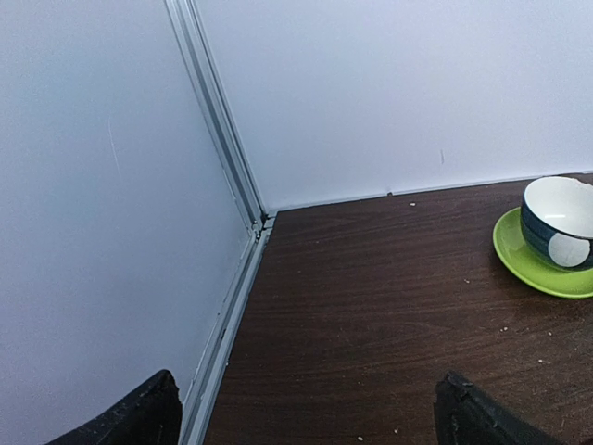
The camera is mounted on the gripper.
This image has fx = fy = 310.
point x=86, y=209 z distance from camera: 19 cm
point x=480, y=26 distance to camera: 31 cm
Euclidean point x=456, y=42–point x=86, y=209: 46 cm
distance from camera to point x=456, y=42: 33 cm
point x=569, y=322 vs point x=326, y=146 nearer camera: point x=569, y=322
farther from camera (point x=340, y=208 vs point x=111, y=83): point x=340, y=208
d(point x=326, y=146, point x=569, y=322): 38 cm
